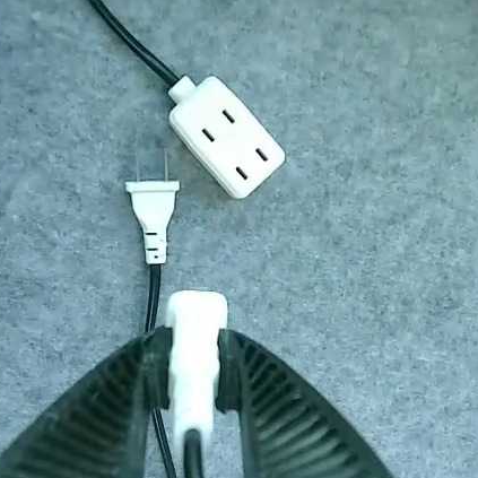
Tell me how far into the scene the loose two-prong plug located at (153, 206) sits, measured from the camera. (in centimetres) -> Close to 23.1 centimetres.
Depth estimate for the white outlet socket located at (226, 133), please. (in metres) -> Somewhere near 0.222 metres.
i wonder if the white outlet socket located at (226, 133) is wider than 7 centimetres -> no
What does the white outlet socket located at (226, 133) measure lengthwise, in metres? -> I'd guess 0.058 metres.
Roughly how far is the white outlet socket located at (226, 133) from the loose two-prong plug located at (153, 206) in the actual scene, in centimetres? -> About 4.6 centimetres apart.
